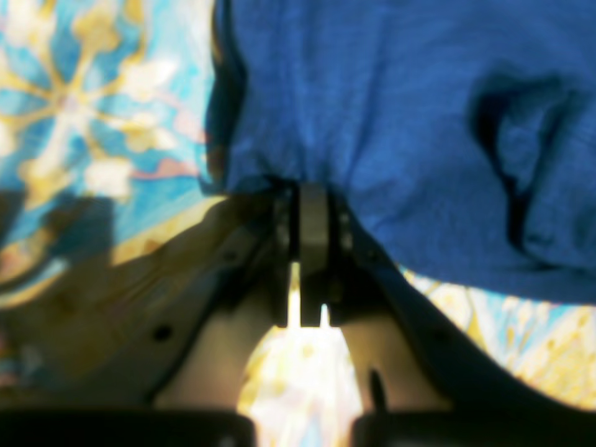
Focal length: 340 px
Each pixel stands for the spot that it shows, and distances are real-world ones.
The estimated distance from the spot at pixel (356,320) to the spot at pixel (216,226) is 0.065m.
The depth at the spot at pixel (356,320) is 0.089m.
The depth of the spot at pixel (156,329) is 0.066m.
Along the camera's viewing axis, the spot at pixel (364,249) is 0.088m out.
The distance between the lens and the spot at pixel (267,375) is 0.144m.
